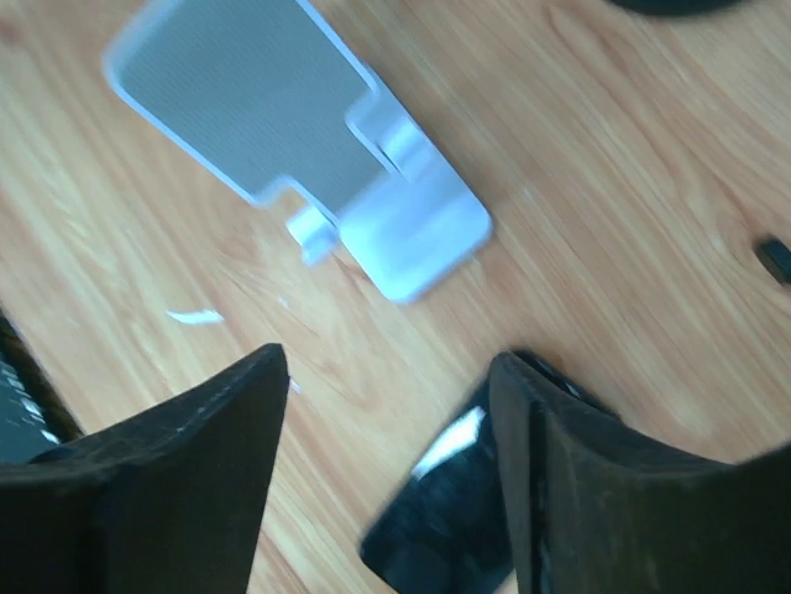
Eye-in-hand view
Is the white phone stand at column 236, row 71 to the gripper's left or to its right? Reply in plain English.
Aligning the TCP with the white phone stand requires a shift to the left.

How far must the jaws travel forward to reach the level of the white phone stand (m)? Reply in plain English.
The approach depth from the fingertips to the white phone stand is about 0.085 m.

